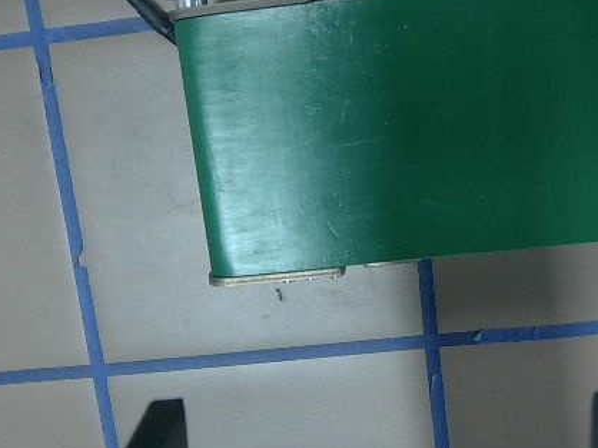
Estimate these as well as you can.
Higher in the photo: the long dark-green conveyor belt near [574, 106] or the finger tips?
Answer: In the photo, the long dark-green conveyor belt near [574, 106] appears higher than the finger tips.
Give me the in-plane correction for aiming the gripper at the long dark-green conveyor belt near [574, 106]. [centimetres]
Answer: Move the gripper 11.8 centimetres to the right and 7.0 centimetres up.
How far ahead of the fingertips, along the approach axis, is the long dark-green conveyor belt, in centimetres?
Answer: The long dark-green conveyor belt is 21.2 centimetres ahead.
